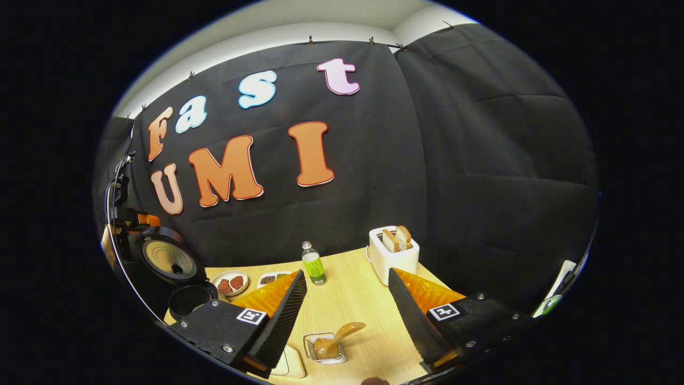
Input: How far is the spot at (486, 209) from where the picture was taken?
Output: About 51.4 cm.
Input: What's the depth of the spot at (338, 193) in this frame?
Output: About 76.5 cm.
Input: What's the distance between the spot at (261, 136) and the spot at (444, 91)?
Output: About 87.5 cm.
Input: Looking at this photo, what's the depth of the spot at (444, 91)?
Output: About 53.8 cm.
